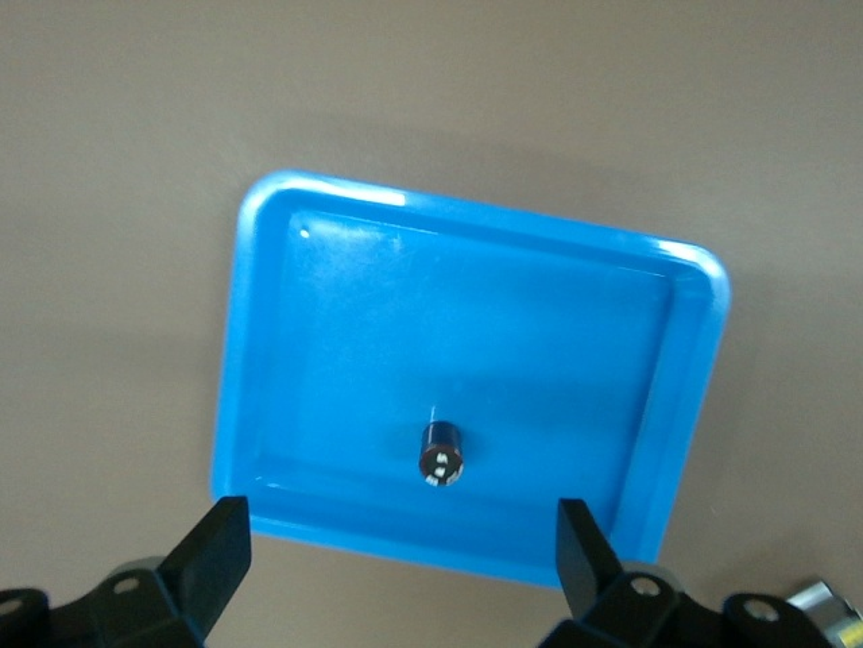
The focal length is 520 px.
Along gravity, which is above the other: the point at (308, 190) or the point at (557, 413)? the point at (308, 190)
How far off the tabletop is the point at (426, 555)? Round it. ~3cm
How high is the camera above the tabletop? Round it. ~38cm
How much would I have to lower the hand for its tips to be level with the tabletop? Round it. ~23cm
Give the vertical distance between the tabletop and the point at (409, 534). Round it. ~2cm
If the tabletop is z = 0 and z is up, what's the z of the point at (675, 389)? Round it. ~2cm
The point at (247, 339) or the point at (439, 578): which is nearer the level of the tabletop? the point at (439, 578)
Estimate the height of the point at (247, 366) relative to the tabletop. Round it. ~2cm
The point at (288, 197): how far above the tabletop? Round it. ~2cm
